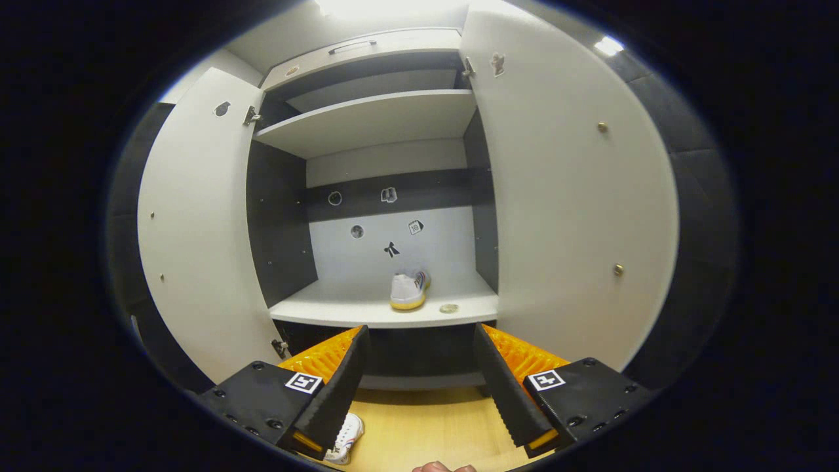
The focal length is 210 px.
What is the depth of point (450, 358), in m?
0.42
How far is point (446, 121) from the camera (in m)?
0.42
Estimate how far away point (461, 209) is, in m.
0.57
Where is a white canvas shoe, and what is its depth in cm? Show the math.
Pixel: (409, 286)
Endpoints: (391, 290), (426, 290)
Span in pixels = 426 - 391 = 35 px
Physical span ≈ 6.6 cm
Depth = focal length * physical span / span in pixels = 210 * 6.6 / 35 = 39.6 cm
